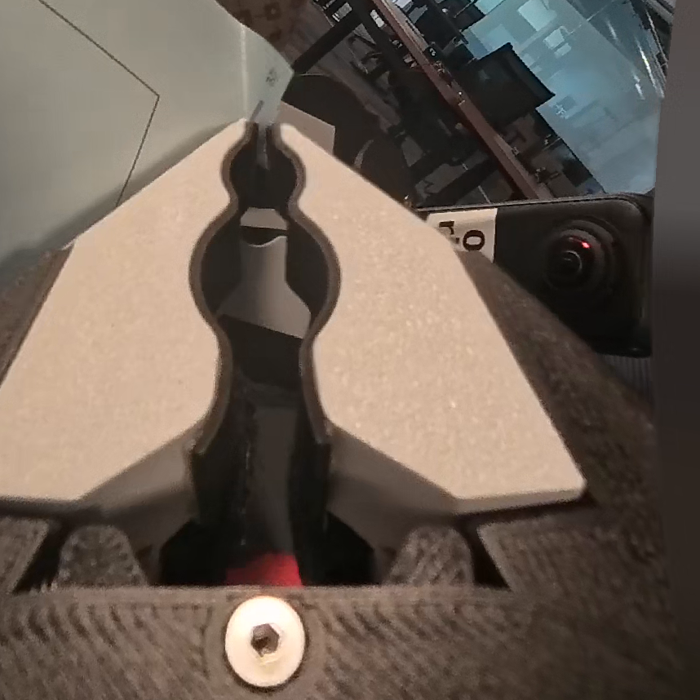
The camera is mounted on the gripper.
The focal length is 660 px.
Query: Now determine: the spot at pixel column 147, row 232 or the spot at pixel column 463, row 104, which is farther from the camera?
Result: The spot at pixel column 463, row 104
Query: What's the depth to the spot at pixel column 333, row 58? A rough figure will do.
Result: 4.2 m
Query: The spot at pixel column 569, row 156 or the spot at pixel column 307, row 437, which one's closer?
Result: The spot at pixel column 307, row 437
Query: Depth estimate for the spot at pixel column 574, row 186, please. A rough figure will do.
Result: 4.4 m
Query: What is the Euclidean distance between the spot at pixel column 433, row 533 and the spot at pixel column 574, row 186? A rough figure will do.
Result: 4.7 m
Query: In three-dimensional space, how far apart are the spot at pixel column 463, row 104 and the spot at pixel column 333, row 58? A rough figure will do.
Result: 2.1 m
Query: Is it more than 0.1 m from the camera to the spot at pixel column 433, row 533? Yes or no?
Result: No
